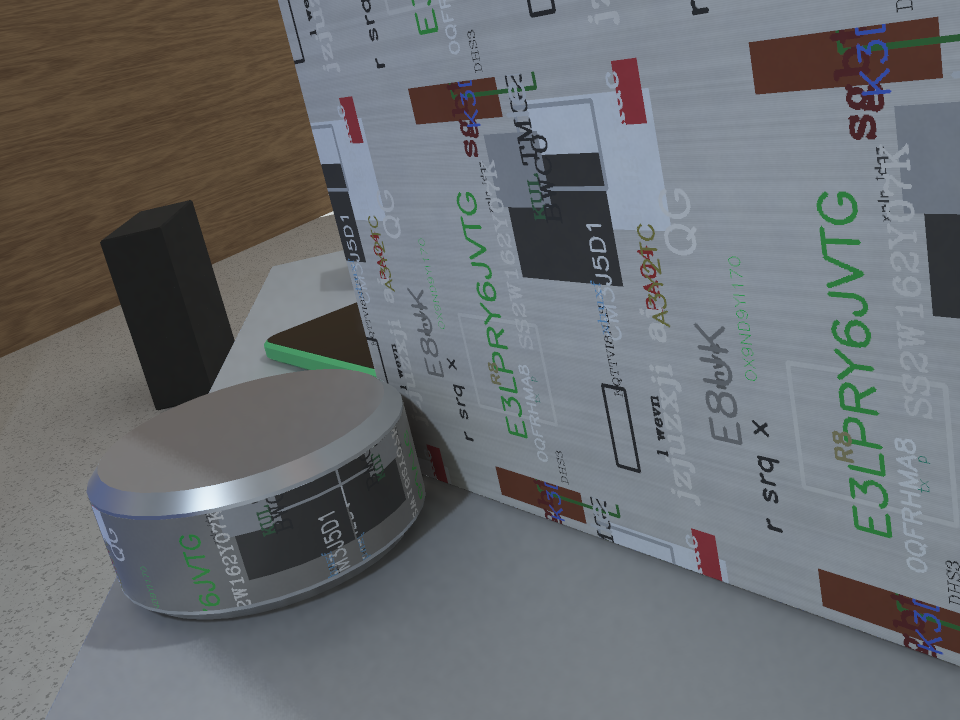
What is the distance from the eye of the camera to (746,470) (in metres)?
0.211

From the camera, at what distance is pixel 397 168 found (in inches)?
10.51

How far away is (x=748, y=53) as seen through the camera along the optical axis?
0.575 ft

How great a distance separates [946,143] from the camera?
155 mm

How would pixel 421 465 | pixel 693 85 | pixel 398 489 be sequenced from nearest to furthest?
pixel 693 85
pixel 398 489
pixel 421 465

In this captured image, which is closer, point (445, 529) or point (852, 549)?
point (852, 549)

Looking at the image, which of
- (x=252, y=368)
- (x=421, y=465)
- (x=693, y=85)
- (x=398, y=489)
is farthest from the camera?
(x=252, y=368)

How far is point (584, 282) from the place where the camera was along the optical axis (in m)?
0.228

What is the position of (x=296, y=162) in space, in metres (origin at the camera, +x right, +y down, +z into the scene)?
(-0.819, -0.882, 4.791)

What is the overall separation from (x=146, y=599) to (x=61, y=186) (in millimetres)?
3837

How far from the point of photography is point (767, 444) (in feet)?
0.668

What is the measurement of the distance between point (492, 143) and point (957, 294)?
0.107 metres

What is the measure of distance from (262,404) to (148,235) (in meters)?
2.331

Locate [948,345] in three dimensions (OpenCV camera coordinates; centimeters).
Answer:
(7.3, -0.2, 16.6)

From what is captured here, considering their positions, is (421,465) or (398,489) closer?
(398,489)

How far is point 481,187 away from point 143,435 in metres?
0.122

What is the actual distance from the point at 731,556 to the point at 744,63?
0.333 feet

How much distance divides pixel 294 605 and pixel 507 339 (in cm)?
8.2

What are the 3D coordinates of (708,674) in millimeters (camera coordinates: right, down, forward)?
(43, 59, 201)

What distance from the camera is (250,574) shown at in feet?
0.827

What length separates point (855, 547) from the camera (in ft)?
0.643

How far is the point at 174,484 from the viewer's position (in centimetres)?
25.5

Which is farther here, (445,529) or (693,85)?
(445,529)
